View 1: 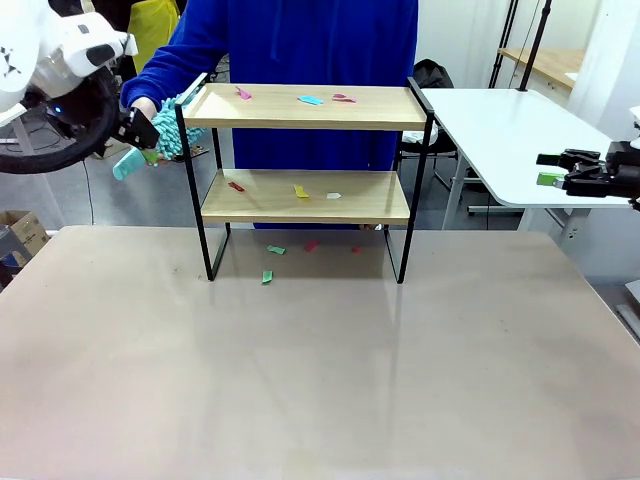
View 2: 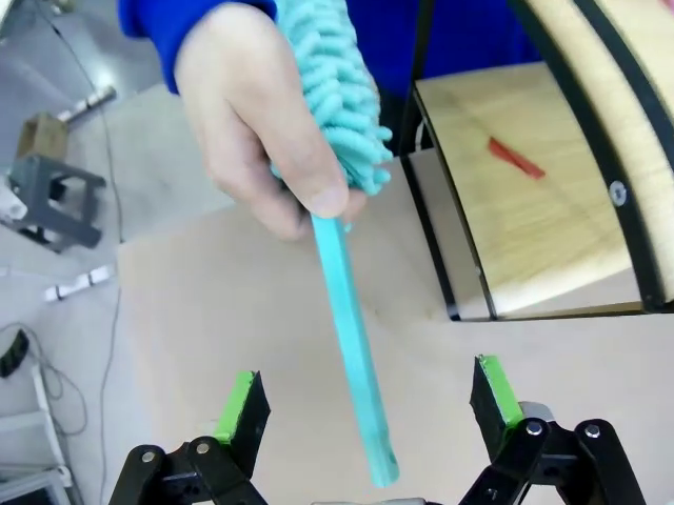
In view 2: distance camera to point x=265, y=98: 134 millimeters
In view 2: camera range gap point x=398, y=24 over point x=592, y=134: 339 millimeters
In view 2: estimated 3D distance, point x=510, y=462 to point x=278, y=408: 362 millimeters
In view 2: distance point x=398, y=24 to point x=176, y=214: 1253 millimeters
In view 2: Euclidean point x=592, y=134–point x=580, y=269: 193 millimeters
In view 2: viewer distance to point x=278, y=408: 411 millimeters
